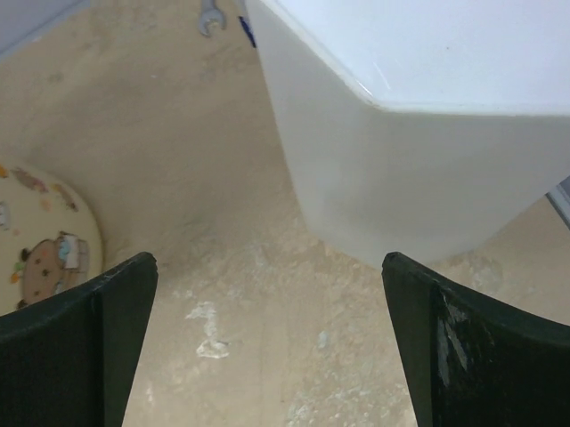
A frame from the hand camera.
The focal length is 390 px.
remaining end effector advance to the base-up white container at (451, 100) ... 13 millimetres
